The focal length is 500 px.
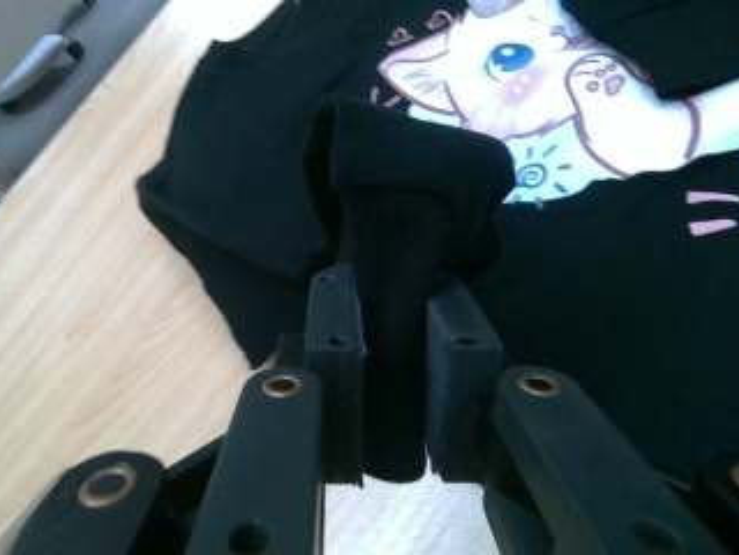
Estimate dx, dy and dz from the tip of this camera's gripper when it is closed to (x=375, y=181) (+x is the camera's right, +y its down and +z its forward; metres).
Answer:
(0.000, -0.027, -0.010)

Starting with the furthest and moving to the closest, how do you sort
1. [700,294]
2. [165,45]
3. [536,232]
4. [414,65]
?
[165,45]
[414,65]
[536,232]
[700,294]

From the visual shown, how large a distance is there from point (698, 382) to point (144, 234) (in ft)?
0.934

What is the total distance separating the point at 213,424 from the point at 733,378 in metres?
0.199

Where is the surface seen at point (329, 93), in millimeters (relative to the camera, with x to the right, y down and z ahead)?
(-24, -106, 288)

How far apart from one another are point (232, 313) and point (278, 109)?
0.431ft

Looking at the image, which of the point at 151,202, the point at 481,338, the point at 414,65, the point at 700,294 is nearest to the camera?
the point at 481,338

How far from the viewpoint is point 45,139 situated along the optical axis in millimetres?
1562

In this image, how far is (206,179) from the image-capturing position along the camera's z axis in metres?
0.297

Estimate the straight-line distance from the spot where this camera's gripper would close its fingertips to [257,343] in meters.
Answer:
0.133

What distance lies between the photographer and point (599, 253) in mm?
194

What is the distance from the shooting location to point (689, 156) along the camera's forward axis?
0.196 metres

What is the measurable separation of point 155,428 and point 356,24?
0.258m

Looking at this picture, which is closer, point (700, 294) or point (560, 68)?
point (700, 294)

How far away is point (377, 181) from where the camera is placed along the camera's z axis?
0.340 feet

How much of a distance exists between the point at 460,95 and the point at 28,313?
29.7 cm

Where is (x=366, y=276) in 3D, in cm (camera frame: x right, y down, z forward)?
(-0.1, 0.0, 10.6)

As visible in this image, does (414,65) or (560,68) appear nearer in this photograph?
(560,68)

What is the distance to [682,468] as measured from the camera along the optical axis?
155mm

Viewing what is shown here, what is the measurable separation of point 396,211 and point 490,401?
0.045 metres

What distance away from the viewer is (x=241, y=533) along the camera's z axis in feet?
0.159

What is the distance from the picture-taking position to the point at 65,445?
9.99 inches

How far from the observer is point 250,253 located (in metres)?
0.255

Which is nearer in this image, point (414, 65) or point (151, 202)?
point (414, 65)

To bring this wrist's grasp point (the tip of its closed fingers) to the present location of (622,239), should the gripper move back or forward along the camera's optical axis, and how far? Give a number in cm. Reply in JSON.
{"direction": "forward", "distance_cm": 7.8}

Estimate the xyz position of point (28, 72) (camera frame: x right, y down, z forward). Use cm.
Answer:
(-118.5, -71.2, 164.3)

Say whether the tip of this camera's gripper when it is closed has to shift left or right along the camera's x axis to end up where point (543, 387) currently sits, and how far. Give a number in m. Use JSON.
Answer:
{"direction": "right", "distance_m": 0.025}
